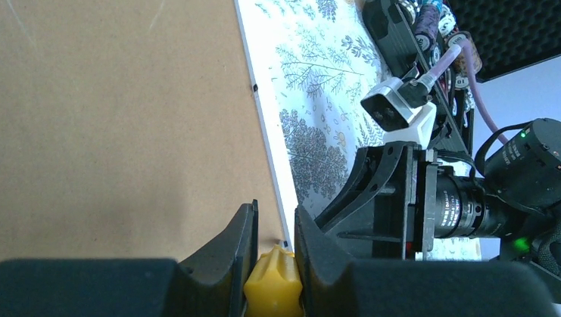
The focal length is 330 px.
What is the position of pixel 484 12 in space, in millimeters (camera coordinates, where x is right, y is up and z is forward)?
(364, 260, 580)

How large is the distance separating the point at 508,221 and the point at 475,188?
0.140 feet

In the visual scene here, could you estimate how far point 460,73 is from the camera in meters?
0.566

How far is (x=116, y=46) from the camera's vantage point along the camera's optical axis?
17.3 centimetres

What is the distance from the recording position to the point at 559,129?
25.2 cm

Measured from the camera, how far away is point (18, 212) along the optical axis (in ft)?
0.432

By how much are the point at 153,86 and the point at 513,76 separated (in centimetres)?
84.3

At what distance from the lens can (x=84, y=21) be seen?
164 millimetres

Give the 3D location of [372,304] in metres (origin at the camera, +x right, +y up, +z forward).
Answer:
(0.009, -0.014, 0.031)

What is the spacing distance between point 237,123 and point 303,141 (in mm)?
101

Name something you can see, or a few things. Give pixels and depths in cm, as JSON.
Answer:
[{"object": "small dark clip", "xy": [255, 88], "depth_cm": 24.3}, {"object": "brown backing board", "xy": [95, 110], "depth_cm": 16.0}]

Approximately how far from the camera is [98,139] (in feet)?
0.521

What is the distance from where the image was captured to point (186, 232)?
0.185m

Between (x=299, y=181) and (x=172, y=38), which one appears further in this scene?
(x=299, y=181)

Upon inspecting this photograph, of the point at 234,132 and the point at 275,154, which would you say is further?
the point at 275,154

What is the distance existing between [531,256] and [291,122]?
9.21 inches

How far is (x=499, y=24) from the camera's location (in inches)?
23.16

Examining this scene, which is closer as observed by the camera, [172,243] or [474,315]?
[474,315]
